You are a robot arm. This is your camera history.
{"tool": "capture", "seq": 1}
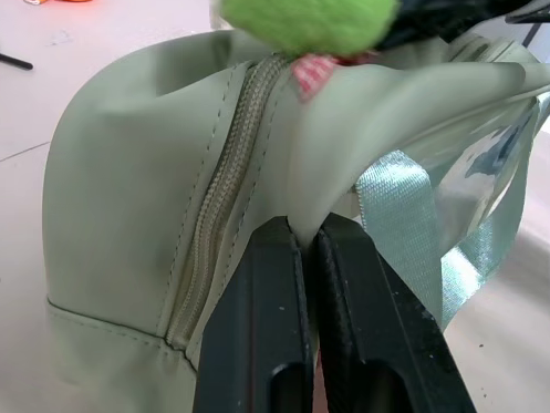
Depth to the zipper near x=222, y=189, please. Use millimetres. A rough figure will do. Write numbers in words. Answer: One hundred eleven millimetres.
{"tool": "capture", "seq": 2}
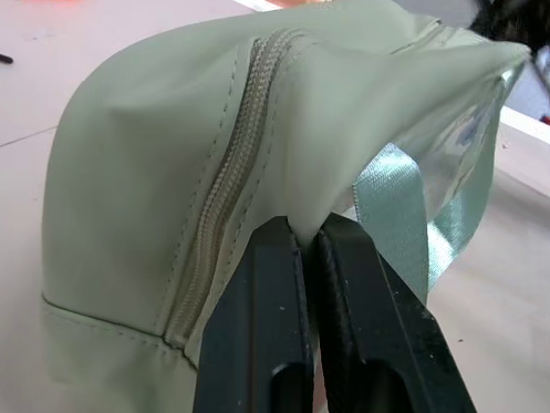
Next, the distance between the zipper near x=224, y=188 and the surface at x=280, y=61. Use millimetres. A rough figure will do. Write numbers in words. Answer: Thirty-three millimetres.
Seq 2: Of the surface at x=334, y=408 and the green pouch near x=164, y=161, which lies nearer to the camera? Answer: The surface at x=334, y=408.
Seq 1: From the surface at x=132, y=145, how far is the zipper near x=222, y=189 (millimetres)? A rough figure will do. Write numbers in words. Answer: Twenty-eight millimetres.
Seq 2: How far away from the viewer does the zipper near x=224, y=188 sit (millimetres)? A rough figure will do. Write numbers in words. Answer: One hundred nine millimetres.
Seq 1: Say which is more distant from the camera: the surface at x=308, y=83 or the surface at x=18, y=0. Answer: The surface at x=18, y=0.
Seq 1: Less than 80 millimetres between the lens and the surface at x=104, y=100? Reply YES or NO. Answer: NO.
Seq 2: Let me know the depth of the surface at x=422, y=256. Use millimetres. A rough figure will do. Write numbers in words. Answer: One hundred twenty-eight millimetres.
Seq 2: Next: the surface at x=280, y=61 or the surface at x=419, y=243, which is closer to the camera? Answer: The surface at x=280, y=61.
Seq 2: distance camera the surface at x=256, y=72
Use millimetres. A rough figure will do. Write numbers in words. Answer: One hundred three millimetres.
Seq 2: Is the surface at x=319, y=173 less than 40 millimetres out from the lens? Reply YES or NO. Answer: NO.
